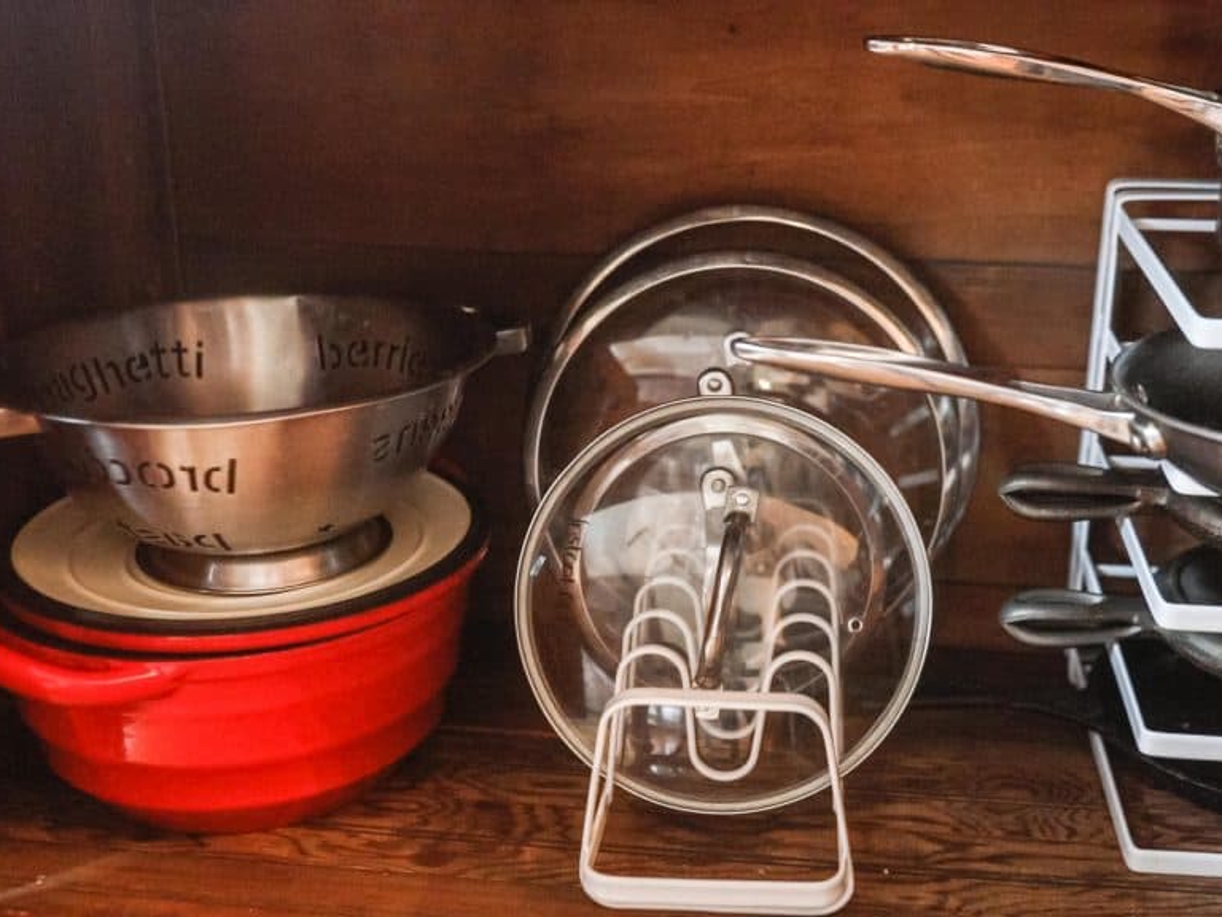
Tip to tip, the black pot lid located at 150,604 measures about 246 millimeters.
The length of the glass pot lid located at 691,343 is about 233 millimeters.
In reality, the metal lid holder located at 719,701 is 118 millimeters wide.
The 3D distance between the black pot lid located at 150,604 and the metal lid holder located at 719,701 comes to 300 millimeters.
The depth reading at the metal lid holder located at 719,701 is 1116 millimeters.
